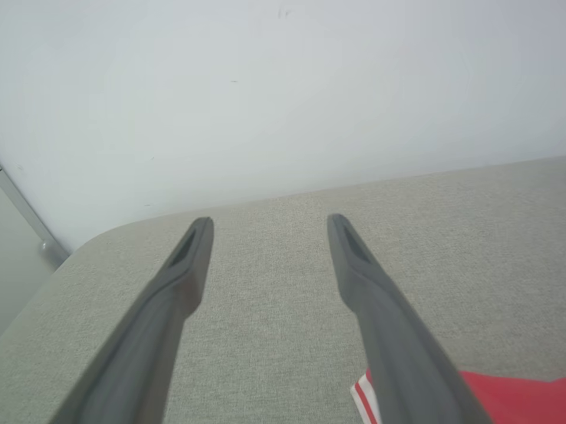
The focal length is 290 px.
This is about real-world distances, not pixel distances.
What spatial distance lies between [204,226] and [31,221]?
0.83 metres

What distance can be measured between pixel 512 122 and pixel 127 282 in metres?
0.74

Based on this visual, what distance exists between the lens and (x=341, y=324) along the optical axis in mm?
251

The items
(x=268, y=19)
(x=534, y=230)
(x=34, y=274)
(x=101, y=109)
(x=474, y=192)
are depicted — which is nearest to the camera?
(x=534, y=230)

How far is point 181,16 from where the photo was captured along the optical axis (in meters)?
0.47

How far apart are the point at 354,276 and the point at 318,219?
1.006ft

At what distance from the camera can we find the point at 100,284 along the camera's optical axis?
14.18 inches

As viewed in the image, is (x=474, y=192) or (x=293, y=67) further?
(x=293, y=67)

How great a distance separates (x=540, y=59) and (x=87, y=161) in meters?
0.93

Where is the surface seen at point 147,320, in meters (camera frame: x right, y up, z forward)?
(-0.031, -0.025, 0.067)

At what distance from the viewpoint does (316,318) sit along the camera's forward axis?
0.26 m

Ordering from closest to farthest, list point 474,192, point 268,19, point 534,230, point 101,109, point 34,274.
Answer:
point 534,230 → point 474,192 → point 268,19 → point 101,109 → point 34,274

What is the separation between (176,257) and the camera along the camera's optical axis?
8.6 cm

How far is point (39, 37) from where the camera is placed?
48.4 cm

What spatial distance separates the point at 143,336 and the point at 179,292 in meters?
0.01

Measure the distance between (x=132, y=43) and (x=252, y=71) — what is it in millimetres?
215

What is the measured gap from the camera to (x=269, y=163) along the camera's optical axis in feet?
2.02

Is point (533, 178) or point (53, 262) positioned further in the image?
point (53, 262)

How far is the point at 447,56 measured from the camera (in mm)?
497

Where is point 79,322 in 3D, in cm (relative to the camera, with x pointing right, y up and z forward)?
(-22.3, -12.2, 31.4)

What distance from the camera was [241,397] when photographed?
21.8 cm

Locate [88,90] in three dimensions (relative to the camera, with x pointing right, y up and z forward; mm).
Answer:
(-373, 233, 536)
